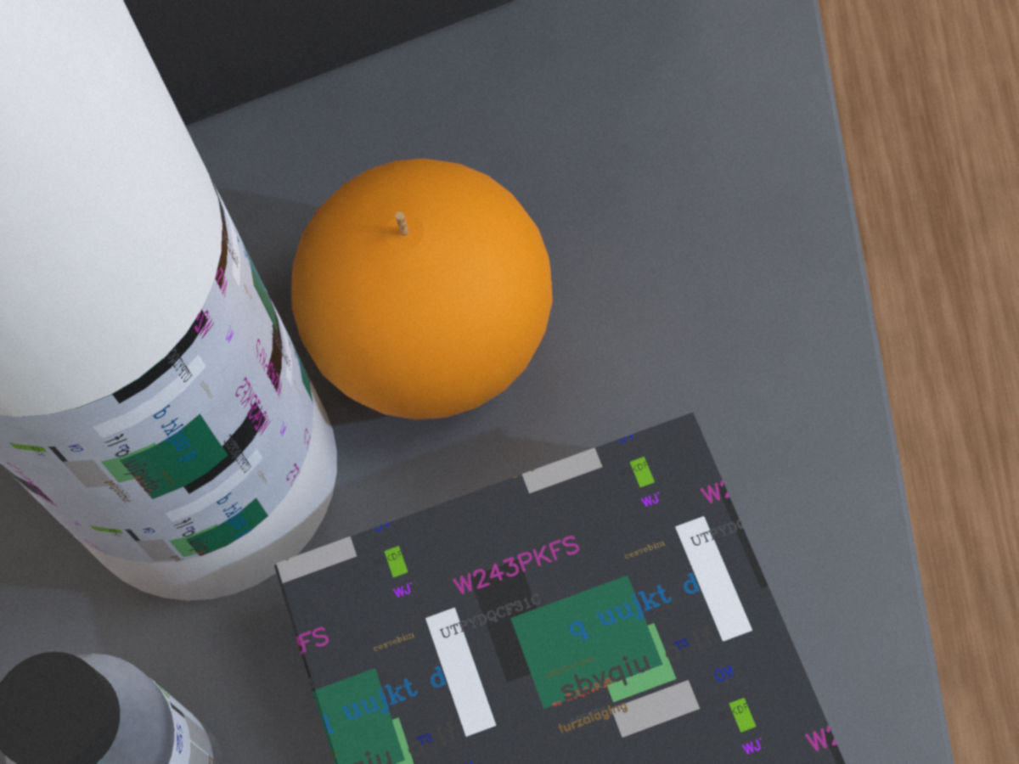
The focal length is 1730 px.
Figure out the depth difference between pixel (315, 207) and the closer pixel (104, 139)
25.8 centimeters
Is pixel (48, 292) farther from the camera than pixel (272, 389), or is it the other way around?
pixel (272, 389)
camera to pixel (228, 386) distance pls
44.7 centimeters
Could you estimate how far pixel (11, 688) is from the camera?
44.1 centimeters
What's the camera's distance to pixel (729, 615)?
49.5 centimeters
